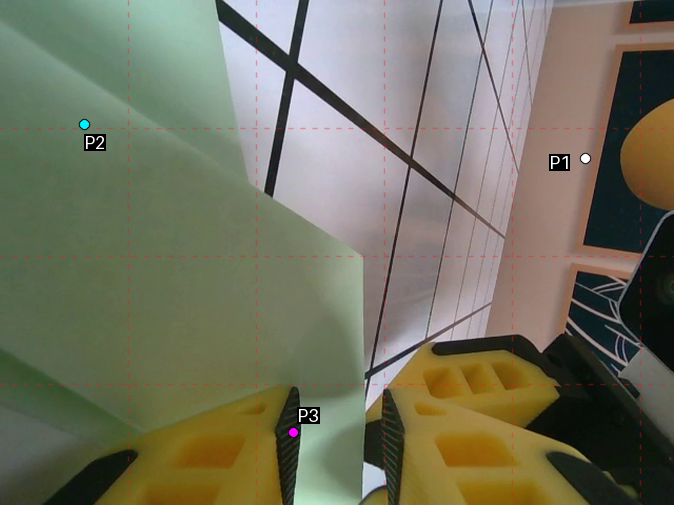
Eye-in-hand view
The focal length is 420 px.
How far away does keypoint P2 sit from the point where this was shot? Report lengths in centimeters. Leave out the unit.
6
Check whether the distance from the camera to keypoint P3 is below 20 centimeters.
Yes.
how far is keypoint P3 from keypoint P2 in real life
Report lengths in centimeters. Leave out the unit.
7
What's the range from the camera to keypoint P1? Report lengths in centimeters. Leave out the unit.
66
